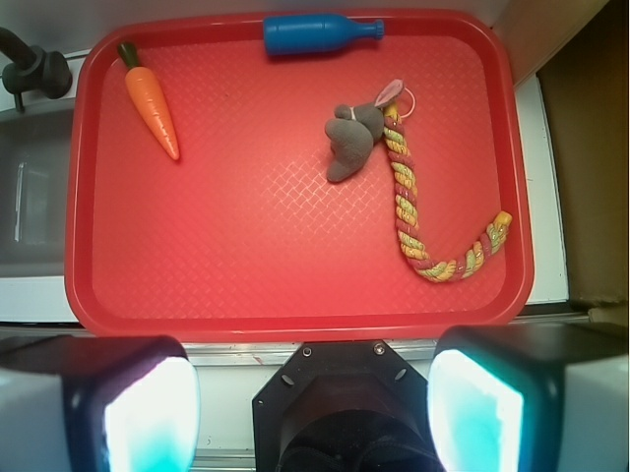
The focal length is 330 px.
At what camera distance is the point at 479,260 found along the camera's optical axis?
274mm

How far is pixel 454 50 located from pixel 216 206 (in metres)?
0.272

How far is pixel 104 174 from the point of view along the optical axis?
30.1cm

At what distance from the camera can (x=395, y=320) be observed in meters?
0.275

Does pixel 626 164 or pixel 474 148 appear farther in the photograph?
pixel 474 148

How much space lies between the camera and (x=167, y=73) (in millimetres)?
307

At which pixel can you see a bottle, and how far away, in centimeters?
(317,32), 28.4 centimeters

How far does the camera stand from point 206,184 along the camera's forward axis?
0.296 m

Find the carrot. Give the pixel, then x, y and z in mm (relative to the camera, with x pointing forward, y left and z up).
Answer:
(151, 104), at (286, 134, 123)

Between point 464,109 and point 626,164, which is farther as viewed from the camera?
point 464,109

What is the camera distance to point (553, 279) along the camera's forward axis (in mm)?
284

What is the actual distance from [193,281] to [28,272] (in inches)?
6.92

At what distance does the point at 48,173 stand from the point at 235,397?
0.947ft

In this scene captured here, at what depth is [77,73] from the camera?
1.048ft

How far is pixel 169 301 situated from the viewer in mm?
287

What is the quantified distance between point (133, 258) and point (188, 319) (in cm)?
7.6

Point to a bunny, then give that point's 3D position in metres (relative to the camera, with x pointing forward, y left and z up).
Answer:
(351, 141), at (0.253, -0.041, 0.078)

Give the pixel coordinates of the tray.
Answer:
[247, 285]

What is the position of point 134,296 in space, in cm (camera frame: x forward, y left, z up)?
(28.9, 14.9, -5.0)

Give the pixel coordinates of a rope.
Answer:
(406, 213)

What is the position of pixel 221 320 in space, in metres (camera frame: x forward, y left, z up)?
(0.283, 0.068, -0.069)
